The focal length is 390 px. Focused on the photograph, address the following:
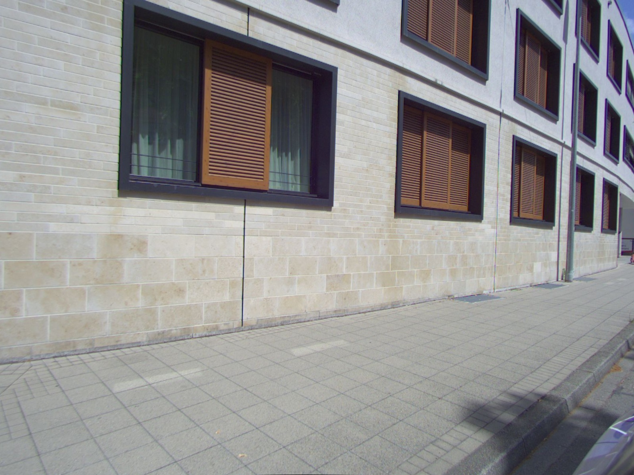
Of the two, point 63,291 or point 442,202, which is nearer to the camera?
point 63,291

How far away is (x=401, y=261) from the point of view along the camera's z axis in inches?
278

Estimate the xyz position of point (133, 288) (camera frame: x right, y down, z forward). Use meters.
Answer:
(-2.06, 0.55, 4.36)

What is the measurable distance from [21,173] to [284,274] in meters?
3.22

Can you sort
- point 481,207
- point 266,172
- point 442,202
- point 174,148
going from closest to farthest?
point 174,148 < point 266,172 < point 442,202 < point 481,207

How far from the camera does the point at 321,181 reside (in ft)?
20.5

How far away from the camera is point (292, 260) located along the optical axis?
5.64 meters

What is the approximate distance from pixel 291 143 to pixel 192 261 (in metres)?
2.55

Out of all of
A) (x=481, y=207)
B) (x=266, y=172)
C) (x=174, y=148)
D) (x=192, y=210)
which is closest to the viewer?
(x=192, y=210)

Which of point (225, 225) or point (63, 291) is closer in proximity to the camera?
point (63, 291)

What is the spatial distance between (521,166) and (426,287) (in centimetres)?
521

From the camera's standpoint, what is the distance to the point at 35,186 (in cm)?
382

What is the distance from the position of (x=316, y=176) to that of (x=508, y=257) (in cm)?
591

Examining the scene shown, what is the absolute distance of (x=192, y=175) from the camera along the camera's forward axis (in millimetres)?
5295

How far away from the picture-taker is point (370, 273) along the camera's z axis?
6607 millimetres

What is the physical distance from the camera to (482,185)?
8.77 m

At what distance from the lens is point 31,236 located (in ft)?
12.5

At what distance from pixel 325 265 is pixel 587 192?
44.0 feet

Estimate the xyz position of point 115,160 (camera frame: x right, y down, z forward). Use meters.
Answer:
(-2.22, -0.81, 4.25)

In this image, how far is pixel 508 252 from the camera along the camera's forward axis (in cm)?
965

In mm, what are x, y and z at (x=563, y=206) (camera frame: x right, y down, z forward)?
(7473, -925, 12139)

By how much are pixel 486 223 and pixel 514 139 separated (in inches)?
91.4

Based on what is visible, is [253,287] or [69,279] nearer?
[69,279]
